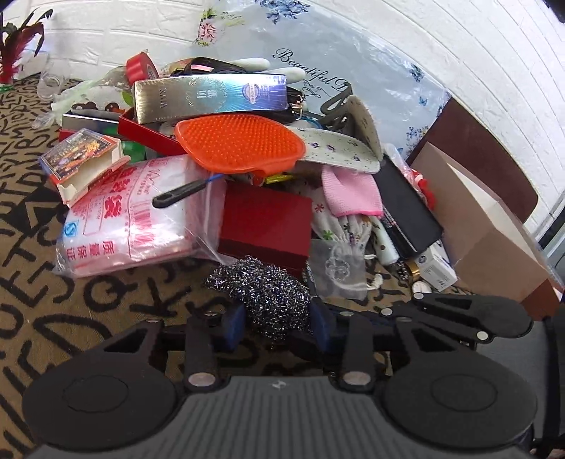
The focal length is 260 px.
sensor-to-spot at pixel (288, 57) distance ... 0.370 m
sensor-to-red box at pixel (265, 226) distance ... 0.185 m
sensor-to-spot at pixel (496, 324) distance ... 0.110 m
